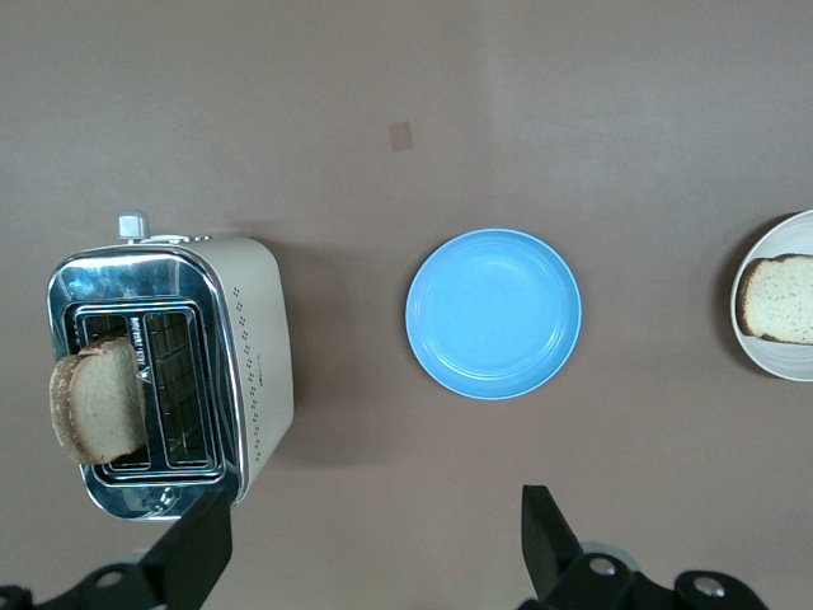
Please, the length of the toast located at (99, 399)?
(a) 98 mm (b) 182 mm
a

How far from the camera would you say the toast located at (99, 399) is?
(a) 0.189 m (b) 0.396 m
b

